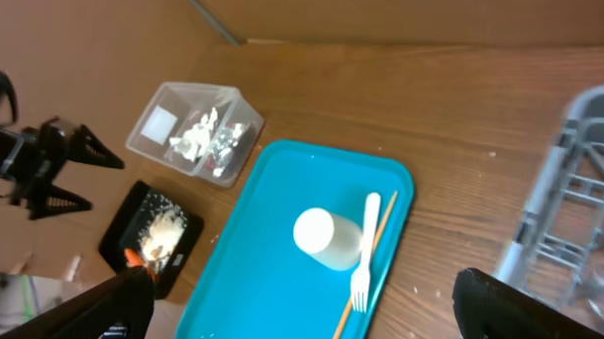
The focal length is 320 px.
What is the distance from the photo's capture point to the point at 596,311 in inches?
11.51

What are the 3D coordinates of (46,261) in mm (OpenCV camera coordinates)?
(-643, 231, 802)

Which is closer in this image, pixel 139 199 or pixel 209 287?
pixel 209 287

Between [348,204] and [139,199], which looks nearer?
[348,204]

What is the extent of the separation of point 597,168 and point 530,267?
126 mm

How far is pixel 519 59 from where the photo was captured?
1.432 ft

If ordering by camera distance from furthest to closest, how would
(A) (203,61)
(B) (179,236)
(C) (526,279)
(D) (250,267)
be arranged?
(A) (203,61) → (B) (179,236) → (D) (250,267) → (C) (526,279)

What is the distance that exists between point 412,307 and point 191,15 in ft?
2.934

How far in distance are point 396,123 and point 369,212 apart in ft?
0.503

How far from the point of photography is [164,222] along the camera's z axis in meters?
0.691

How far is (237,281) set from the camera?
53.2 centimetres

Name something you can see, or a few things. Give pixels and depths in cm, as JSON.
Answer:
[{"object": "fork", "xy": [370, 222], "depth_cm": 43.8}, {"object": "white cup", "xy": [324, 236], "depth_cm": 38.7}]

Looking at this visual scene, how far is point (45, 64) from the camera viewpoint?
69.2 centimetres

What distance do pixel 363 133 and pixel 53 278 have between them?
34.22 inches

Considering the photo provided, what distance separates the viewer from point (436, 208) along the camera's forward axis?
16.26 inches

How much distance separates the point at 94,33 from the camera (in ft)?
2.424

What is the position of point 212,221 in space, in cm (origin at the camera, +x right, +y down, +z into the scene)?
(-17.5, 10.3, 63.0)

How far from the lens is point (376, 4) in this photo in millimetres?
511
